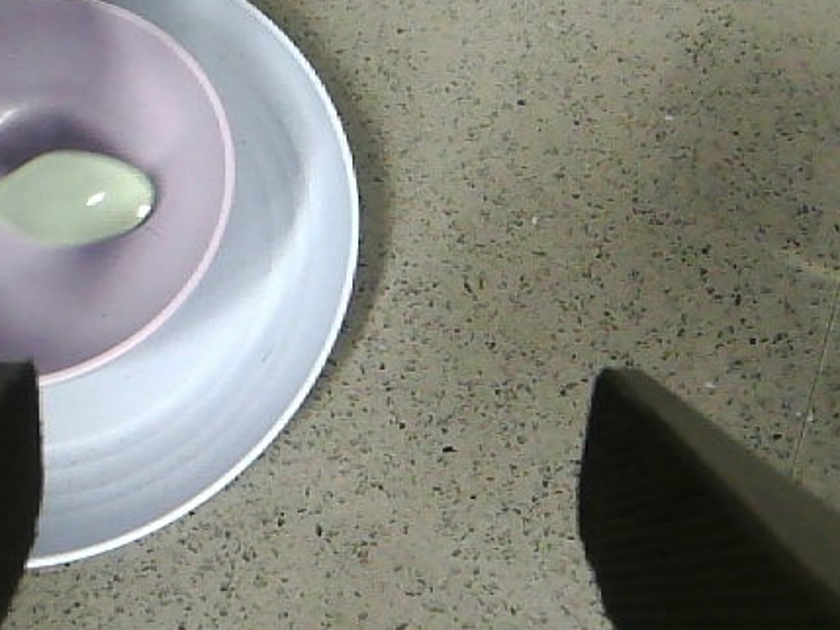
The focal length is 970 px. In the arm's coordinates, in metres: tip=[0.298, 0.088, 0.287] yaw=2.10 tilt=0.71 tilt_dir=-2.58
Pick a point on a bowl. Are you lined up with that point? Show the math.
Bowl: pixel (14, 77)
Spot straight below the gripper: (323, 496)
Error right in the image ≈ -0.110 m
Error up in the image ≈ 0.140 m
Image right, in the arm's axes = (cos(yaw), sin(yaw)) = (cos(2.10), sin(2.10)) = (-0.505, 0.863)
Image up, in the arm's axes = (-sin(yaw), cos(yaw)) = (-0.863, -0.505)
Move = error right × image right + error up × image up = -0.110 × (-0.505, 0.863) + 0.140 × (-0.863, -0.505) = (-0.065, -0.166) m
Goal = tip + move = (0.298, 0.088) + (-0.065, -0.166) = (0.233, -0.078) m
Distance to move = √((-0.065)² + (-0.166)²) = 0.178 m
Lined up (within 0.02 m)? 0.178 ≥ 0.02, so no
